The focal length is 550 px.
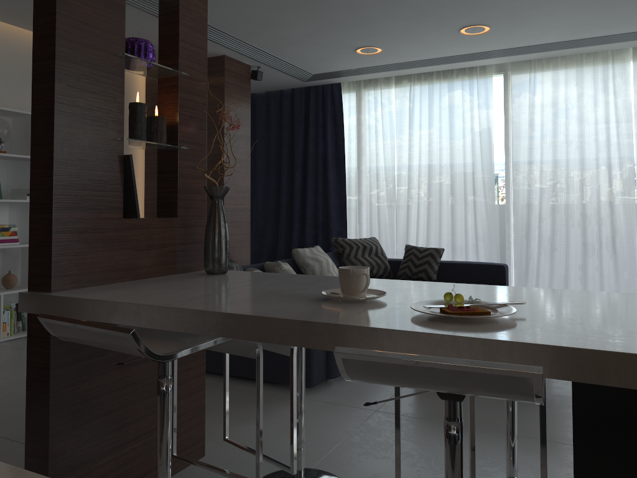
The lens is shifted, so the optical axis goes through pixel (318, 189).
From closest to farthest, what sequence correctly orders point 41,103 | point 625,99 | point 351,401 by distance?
1. point 41,103
2. point 351,401
3. point 625,99

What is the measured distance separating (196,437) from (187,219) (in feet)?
2.88

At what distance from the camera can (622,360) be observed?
3.06 ft

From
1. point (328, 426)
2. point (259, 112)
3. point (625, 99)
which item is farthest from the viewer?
point (259, 112)

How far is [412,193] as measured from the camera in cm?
625

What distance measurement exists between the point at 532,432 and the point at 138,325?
193cm

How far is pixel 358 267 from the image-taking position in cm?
156

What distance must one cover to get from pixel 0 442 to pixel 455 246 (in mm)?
4634

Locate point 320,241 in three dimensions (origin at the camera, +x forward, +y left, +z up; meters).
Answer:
(6.69, -0.03, -0.63)

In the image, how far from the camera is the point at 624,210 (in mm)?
5240

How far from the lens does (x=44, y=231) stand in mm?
1664

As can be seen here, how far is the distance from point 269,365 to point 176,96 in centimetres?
171

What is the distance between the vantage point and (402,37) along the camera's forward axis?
4.88 metres

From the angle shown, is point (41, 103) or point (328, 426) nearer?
point (41, 103)

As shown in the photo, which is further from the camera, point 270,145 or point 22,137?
point 270,145

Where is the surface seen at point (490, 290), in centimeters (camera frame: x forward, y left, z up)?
(166, -52, -31)

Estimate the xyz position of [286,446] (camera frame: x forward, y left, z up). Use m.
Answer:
(2.35, 0.14, -1.09)

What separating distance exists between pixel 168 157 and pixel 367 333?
131cm

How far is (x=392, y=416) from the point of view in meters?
2.69

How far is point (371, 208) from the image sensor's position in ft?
21.2

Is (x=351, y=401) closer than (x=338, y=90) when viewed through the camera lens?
Yes

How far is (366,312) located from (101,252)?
968mm

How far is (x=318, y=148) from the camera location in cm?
672
